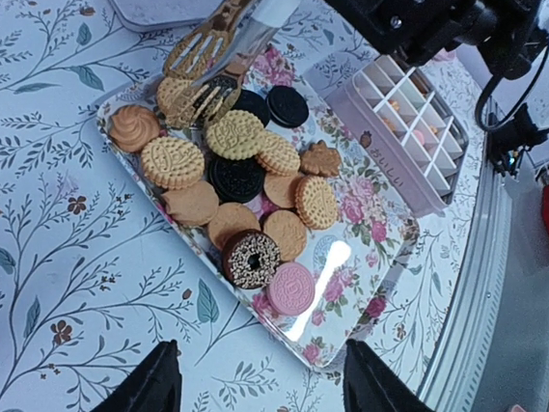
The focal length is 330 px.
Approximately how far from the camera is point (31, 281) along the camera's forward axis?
0.574 ft

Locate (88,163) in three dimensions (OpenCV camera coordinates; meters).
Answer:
(-0.139, -0.031, 0.218)

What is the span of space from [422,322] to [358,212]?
0.500ft

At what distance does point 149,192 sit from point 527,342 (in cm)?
69.1

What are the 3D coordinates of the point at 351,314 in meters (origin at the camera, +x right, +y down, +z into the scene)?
(0.072, 0.101, 0.290)

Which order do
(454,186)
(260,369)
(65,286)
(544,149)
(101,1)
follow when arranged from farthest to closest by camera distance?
(544,149), (454,186), (101,1), (260,369), (65,286)

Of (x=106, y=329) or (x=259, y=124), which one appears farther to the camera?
(x=259, y=124)

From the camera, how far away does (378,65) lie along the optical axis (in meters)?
0.399

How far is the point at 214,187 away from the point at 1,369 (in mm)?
210

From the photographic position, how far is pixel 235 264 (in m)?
0.227

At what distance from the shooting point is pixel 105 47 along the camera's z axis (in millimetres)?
250

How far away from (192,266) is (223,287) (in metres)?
0.028

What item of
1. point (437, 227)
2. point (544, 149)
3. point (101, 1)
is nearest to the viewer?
point (101, 1)

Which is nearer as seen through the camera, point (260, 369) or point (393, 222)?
point (260, 369)

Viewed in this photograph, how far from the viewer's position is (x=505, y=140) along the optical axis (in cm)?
58.8

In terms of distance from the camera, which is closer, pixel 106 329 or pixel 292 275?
pixel 106 329

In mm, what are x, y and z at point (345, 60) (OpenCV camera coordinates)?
(101, -201, 419)

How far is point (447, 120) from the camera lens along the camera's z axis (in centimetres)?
41.8

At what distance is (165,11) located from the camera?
293mm

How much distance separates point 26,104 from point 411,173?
1.207 feet

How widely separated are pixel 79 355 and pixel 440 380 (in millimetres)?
378

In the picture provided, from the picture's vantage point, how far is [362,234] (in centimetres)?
32.4

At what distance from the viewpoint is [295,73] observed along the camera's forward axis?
0.337 m
